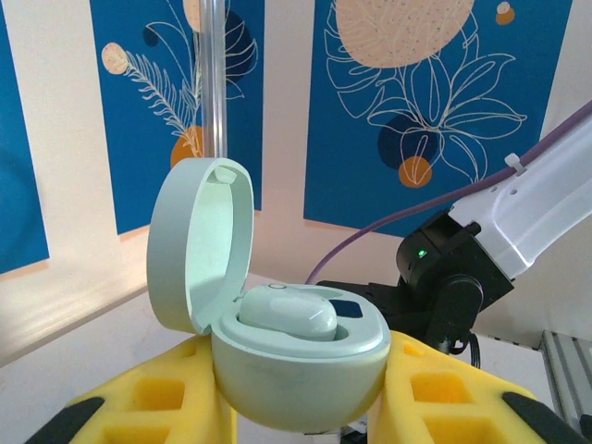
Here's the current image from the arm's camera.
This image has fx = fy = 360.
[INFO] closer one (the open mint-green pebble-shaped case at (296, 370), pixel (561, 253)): open mint-green pebble-shaped case at (296, 370)
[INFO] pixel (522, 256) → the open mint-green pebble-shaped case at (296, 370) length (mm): 254
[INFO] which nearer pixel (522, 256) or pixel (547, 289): pixel (522, 256)
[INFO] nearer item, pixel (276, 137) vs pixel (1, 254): pixel (1, 254)
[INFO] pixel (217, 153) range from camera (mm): 860
